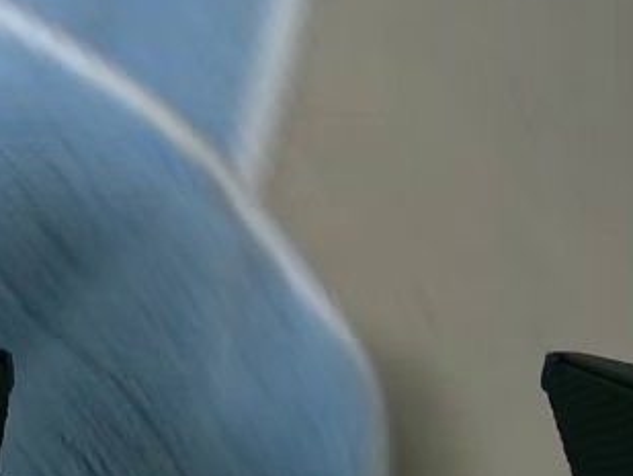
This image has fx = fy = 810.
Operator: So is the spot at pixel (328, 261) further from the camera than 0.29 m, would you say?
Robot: no
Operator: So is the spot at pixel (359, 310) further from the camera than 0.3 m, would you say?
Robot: no
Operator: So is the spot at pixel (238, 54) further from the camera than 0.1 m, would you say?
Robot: yes
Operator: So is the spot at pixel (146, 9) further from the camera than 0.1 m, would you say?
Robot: yes
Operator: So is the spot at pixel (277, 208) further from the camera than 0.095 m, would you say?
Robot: yes
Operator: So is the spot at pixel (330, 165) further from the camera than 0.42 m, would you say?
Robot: no
